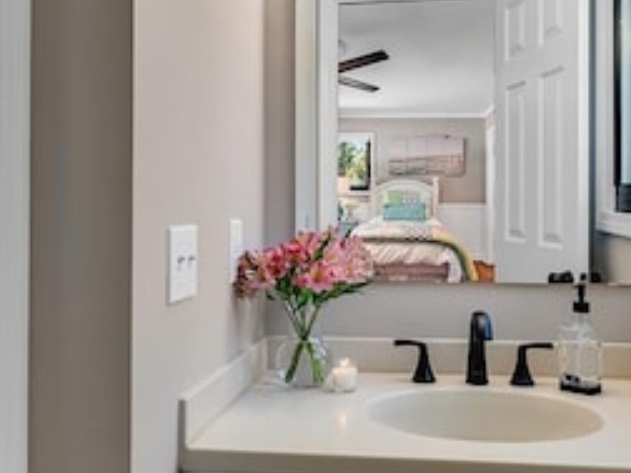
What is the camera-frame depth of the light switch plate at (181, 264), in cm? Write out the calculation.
Opposite edges: (183, 224), (183, 302)
Physical size across the view: about 12.9 cm
Size in the image = 302 - 224 = 78 px
Focal length: about 780 px
Distance = focal length * physical size / size in the image = 780 * 12.9 / 78 = 129.0 cm
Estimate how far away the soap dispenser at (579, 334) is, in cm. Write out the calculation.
Opposite edges: (580, 277), (579, 394)
Physical size across the view: about 25.9 cm
Size in the image = sqrt((580 - 579)^2 + (394 - 277)^2) = 117 px
Distance = focal length * physical size / size in the image = 780 * 25.9 / 117 = 172.7 cm
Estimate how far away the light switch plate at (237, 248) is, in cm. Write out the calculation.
Opposite edges: (233, 217), (233, 279)
Physical size across the view: about 13.1 cm
Size in the image = 279 - 217 = 62 px
Distance = focal length * physical size / size in the image = 780 * 13.1 / 62 = 164.8 cm
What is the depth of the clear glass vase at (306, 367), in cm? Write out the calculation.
Opposite edges: (274, 364), (331, 364)
Physical size across the view: about 12.5 cm
Size in the image = 331 - 274 = 57 px
Distance = focal length * physical size / size in the image = 780 * 12.5 / 57 = 171.1 cm
